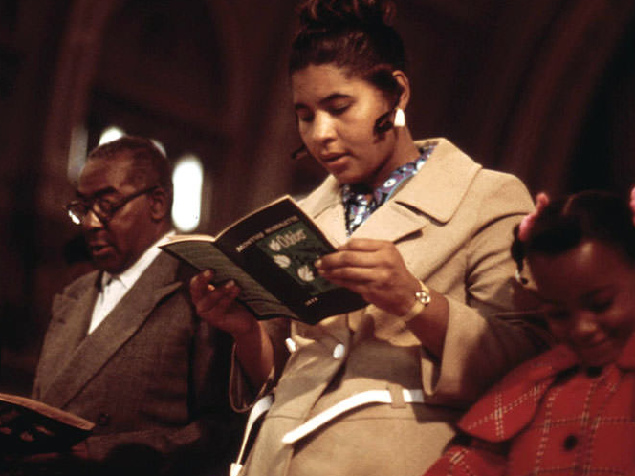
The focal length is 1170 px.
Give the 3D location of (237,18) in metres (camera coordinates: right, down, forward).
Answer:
(-0.72, -1.98, 10.49)

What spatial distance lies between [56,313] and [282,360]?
3.39 feet

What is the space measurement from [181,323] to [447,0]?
907 cm

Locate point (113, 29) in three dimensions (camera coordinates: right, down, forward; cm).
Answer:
(-174, -178, 991)

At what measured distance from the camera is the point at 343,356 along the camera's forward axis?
2.24 metres

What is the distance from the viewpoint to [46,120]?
913 centimetres

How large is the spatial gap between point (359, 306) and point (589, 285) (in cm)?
43

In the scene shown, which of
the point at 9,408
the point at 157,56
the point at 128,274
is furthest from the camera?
the point at 157,56

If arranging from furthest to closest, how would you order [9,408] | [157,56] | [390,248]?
[157,56]
[9,408]
[390,248]

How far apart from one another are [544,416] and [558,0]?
10246mm

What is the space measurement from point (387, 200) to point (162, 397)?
90 centimetres

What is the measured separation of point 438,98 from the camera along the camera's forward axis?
12.1m

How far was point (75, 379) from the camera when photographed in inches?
119

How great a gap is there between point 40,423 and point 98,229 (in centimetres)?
77

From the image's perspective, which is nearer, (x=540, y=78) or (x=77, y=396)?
(x=77, y=396)

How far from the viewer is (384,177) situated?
2479mm

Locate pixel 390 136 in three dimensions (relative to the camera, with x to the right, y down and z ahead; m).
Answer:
(0.15, -0.21, 2.45)

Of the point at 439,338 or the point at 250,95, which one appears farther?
the point at 250,95

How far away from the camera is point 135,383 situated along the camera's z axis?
2.95 m

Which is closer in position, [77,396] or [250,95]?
[77,396]

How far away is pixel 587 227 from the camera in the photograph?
2.00m

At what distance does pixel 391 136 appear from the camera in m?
2.45

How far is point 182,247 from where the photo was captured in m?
2.28
